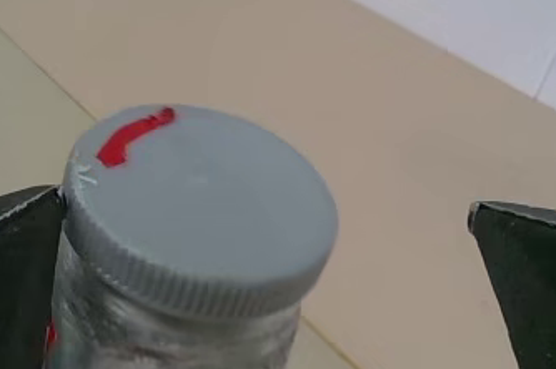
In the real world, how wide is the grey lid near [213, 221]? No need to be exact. Approx. 0.04 m
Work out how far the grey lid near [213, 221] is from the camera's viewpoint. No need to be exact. Approx. 0.09 m
